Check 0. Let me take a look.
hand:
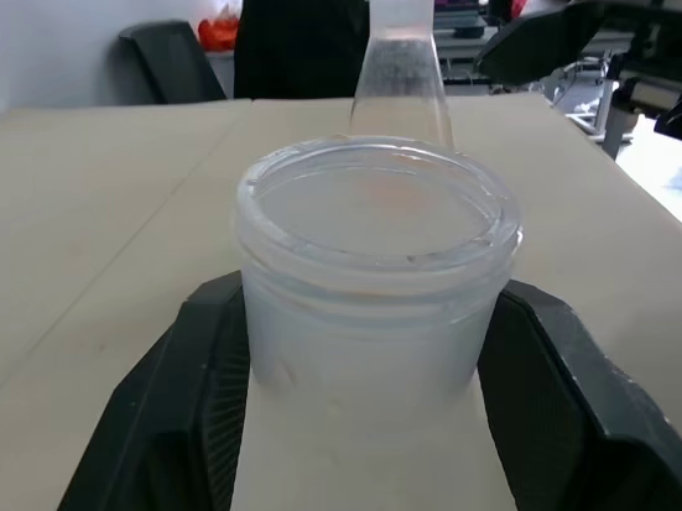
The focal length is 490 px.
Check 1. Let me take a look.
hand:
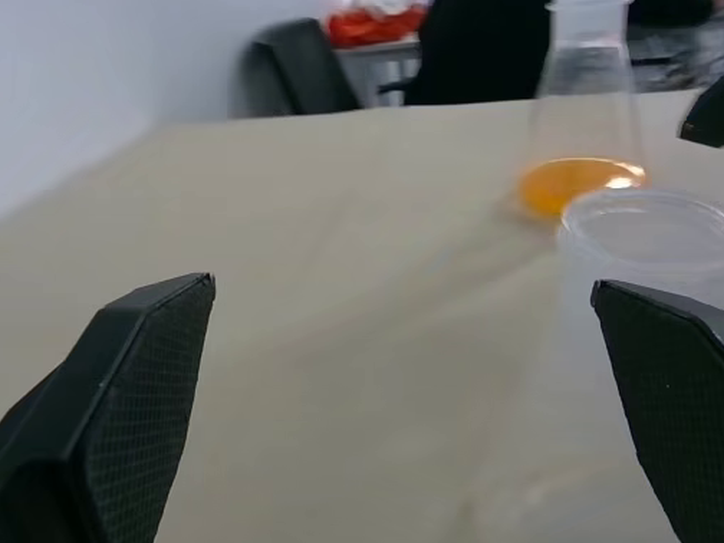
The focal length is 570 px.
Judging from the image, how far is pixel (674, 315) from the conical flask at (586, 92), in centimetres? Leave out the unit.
31.7
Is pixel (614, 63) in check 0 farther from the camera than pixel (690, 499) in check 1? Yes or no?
yes
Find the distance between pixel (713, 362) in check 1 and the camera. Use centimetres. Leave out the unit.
6.8
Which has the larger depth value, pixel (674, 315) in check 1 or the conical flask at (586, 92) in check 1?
conical flask at (586, 92) in check 1
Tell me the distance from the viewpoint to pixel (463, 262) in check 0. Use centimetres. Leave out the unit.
7.1
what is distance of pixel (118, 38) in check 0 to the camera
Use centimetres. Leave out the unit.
90.8
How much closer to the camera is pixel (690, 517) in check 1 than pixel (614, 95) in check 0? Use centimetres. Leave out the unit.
13.5
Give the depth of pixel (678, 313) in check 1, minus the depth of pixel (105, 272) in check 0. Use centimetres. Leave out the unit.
-25.9
